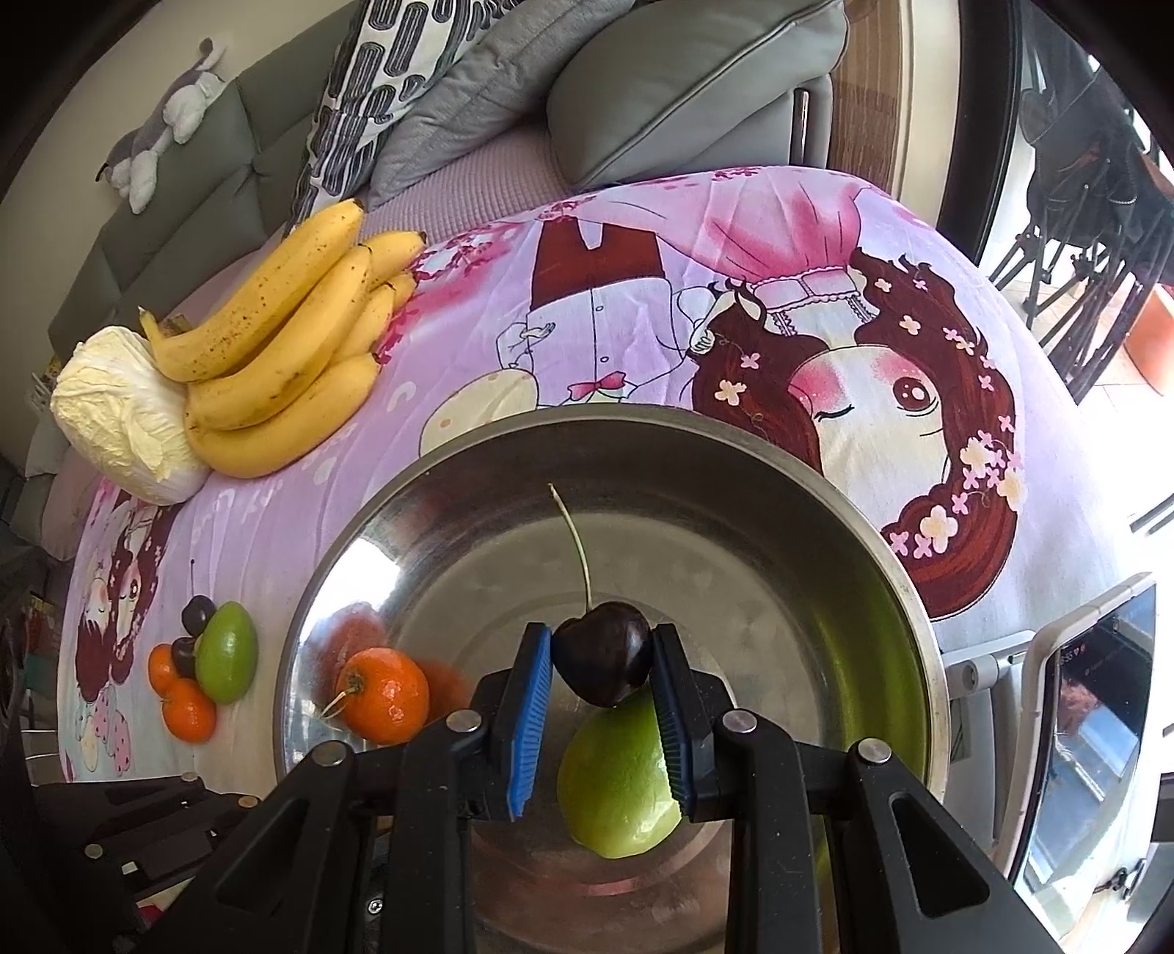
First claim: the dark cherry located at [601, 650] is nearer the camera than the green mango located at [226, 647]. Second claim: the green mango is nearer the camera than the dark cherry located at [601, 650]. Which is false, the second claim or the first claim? the second claim
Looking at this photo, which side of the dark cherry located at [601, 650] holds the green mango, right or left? left
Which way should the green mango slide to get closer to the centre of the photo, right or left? right
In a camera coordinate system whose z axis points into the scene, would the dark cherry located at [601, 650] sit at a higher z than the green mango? no
